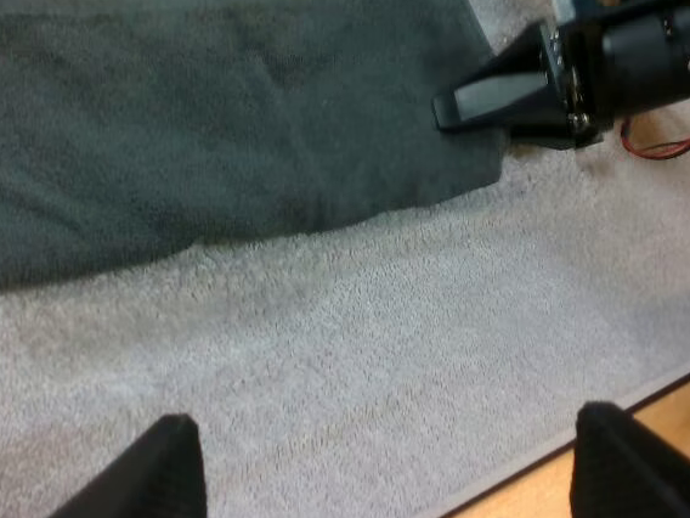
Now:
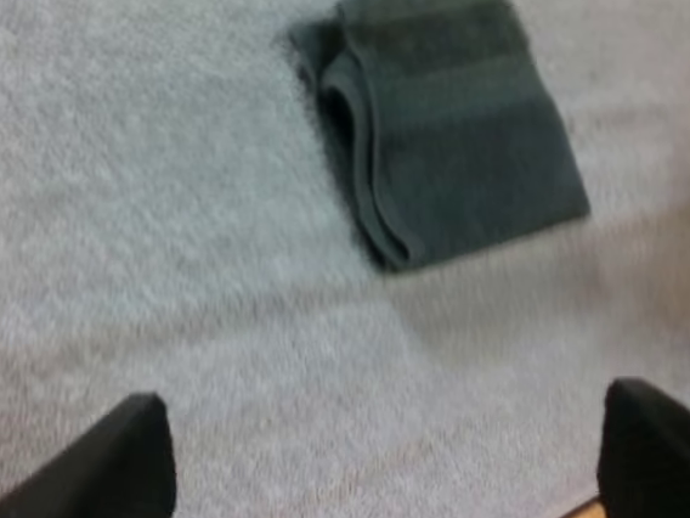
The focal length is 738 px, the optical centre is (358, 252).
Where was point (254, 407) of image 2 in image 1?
[229, 371]
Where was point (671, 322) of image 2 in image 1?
[634, 283]
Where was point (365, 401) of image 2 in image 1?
[334, 363]
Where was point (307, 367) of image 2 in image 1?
[278, 334]
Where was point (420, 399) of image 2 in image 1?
[387, 360]
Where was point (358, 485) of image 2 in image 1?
[330, 439]
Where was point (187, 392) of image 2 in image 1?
[166, 358]
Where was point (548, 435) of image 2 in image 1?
[512, 391]
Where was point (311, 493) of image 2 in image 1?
[285, 447]
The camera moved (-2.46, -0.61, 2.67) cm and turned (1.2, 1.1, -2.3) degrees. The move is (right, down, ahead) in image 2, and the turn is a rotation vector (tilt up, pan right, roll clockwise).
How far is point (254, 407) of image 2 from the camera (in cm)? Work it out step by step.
Same point in image 1: (229, 371)
Lens distortion: small
With the camera's turn undone = (229, 371) rotated by (-1.2, -1.1, 2.3) degrees = (209, 382)
Shift in x = 209 - 254 = -45 px
Pixels from centre = 209 - 358 = -149 px
Depth = (focal length · move right - pixels from centre · move ahead) / shift = (738 · (-2.46) - (-149) · 2.67) / (-45) = (-1815.48 - (-397.83)) / (-45) = -1417.65 / (-45) = 31.5 cm
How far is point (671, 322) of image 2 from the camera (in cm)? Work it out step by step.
Same point in image 1: (634, 283)
Lens distortion: small
With the camera's turn undone = (634, 283) rotated by (-1.2, -1.1, 2.3) degrees = (617, 309)
Shift in x = 617 - 671 = -54 px
Pixels from centre = 617 - 358 = 259 px
Depth = (focal length · move right - pixels from centre · move ahead) / shift = (738 · (-2.46) - 259 · 2.67) / (-54) = (-1815.48 - 691.53) / (-54) = -2507.01 / (-54) = 46.4 cm
